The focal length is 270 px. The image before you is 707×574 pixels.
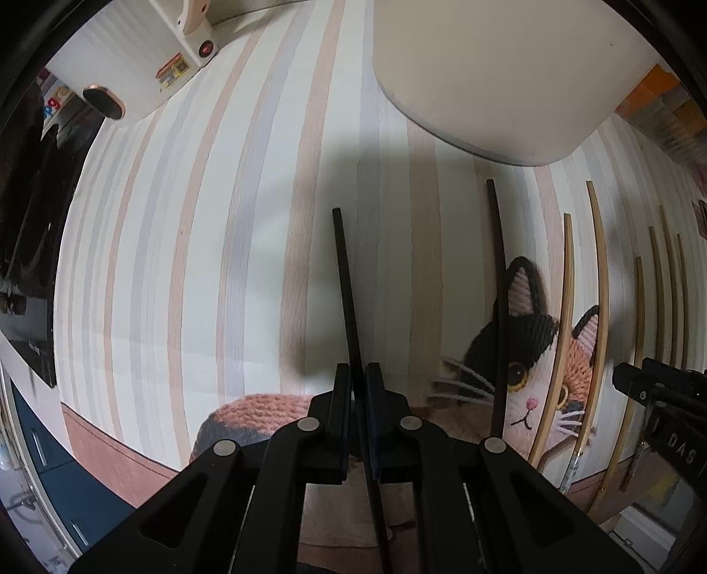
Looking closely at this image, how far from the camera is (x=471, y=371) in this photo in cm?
12.7

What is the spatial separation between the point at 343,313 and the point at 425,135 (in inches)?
4.59

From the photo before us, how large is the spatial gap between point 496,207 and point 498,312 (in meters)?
0.06

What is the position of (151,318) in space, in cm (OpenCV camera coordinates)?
(-13.5, 1.1, 14.0)

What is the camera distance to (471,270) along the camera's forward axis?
0.430ft

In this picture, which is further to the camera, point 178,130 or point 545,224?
point 178,130

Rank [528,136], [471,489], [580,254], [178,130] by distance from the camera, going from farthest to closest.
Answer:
[178,130]
[580,254]
[528,136]
[471,489]

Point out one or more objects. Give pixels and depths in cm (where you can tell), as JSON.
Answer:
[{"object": "black chopstick", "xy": [344, 283], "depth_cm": 13.1}, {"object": "white appliance", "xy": [132, 66]}, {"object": "large white container", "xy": [499, 75]}, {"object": "striped mat", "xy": [198, 220], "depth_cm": 14.2}]

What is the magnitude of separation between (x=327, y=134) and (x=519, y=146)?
0.12 metres

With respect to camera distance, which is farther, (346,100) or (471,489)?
(346,100)

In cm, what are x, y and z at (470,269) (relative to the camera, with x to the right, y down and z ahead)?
(5.9, -1.6, 13.1)

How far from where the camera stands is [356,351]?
12.7cm

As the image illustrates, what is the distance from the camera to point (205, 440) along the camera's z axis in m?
0.13

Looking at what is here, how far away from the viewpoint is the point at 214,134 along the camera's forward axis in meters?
0.15

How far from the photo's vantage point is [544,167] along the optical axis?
0.432 feet

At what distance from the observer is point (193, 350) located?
0.14 m

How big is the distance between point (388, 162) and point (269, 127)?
0.08 m

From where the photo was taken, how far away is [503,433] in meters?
0.12
